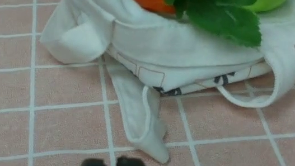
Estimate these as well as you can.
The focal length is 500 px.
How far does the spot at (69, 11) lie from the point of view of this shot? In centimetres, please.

33.7 cm

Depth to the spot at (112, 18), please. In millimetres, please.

280 mm

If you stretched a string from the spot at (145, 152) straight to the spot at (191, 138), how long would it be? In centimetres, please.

3.3 cm

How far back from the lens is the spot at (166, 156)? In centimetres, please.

29.5 cm

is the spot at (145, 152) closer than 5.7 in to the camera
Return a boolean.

False

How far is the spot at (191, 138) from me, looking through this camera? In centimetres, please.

31.0 cm

